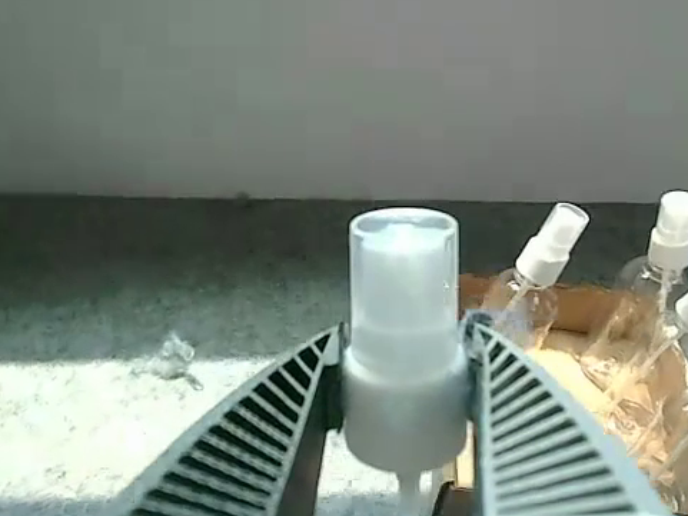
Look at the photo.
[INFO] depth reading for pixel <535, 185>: 553 millimeters
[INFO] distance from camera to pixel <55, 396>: 397 millimeters
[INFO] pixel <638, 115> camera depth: 511 millimeters
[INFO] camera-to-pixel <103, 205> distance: 526 millimeters
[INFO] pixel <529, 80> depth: 485 millimeters
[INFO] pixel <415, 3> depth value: 439 millimeters
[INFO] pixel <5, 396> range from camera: 396 millimeters
